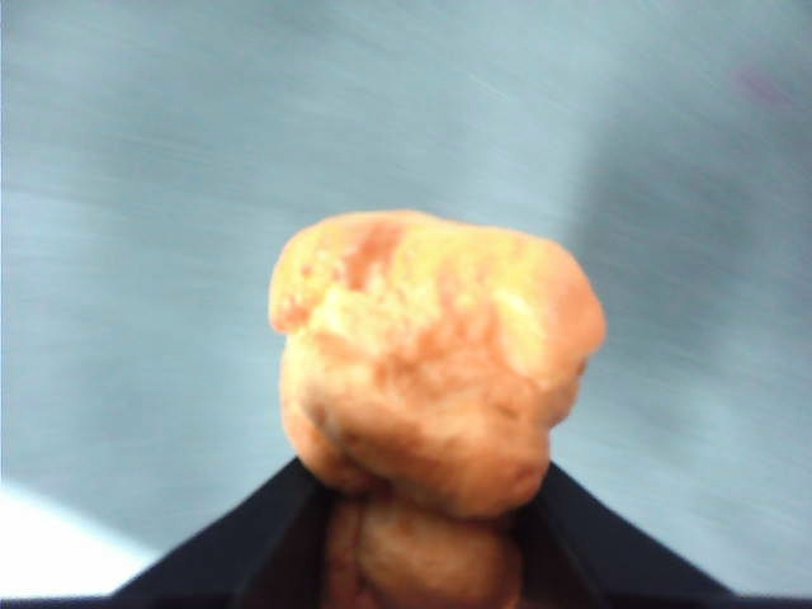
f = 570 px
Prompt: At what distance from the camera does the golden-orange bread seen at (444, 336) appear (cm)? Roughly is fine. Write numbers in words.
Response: Eight centimetres.

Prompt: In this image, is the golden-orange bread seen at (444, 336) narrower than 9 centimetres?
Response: Yes.

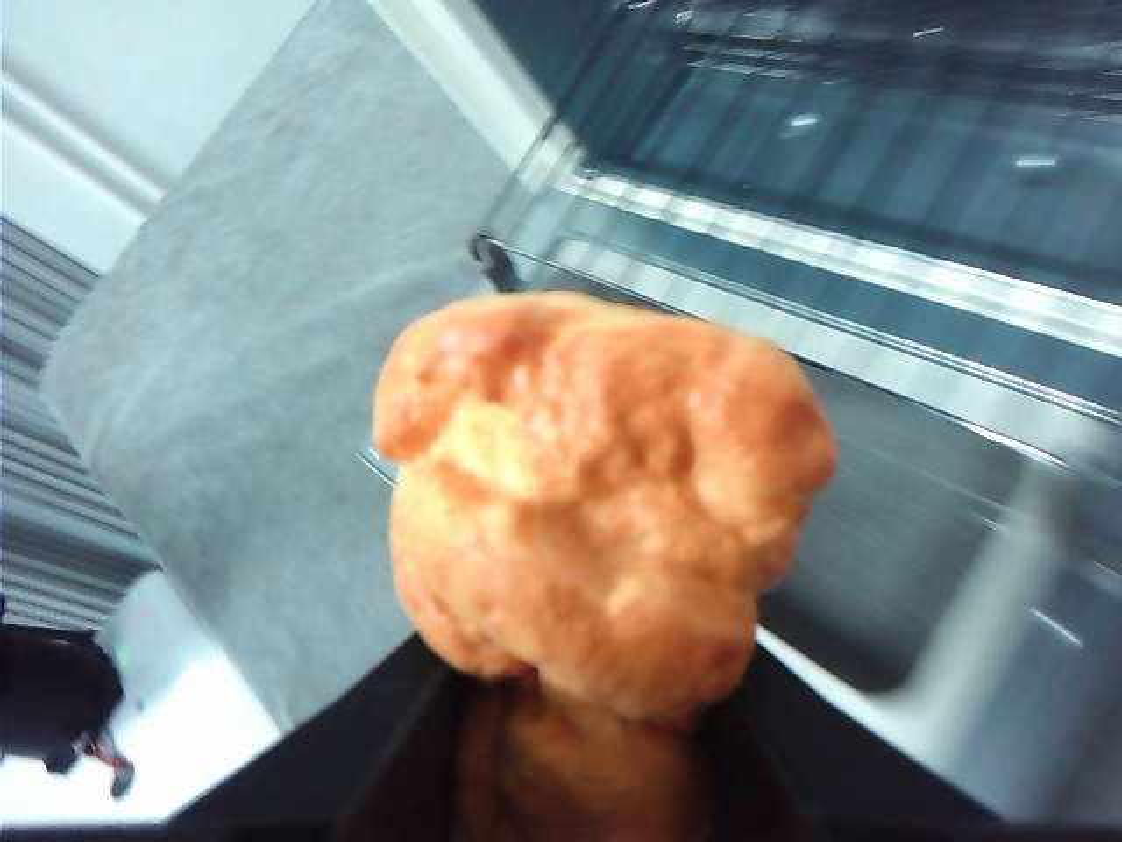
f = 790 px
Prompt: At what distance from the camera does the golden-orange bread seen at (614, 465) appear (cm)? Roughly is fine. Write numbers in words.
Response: Eight centimetres.

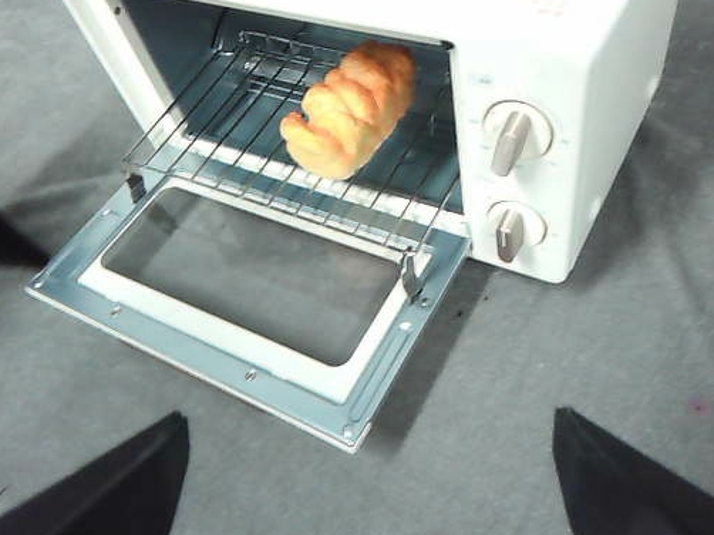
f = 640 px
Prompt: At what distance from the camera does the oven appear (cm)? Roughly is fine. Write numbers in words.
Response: Fifty centimetres.

